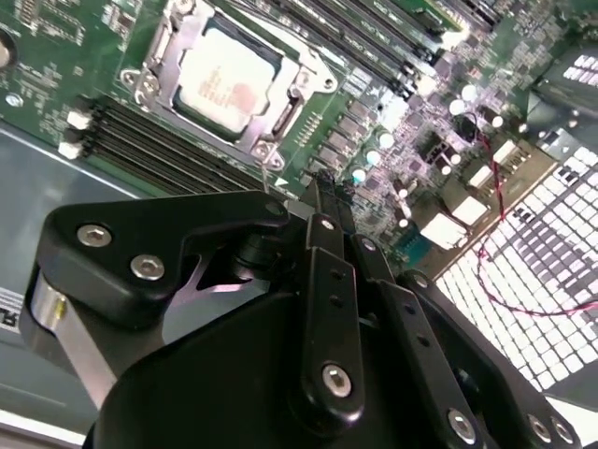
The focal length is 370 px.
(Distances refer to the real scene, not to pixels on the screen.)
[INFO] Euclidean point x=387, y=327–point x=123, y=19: 0.20 metres
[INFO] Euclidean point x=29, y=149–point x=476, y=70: 0.26 metres
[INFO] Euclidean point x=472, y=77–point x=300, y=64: 0.09 metres
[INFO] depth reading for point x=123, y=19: 0.19 metres
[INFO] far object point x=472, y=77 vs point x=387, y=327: point x=472, y=77
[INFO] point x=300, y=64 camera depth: 0.19 metres
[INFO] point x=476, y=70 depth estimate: 0.20 metres
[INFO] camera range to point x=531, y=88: 0.20 metres
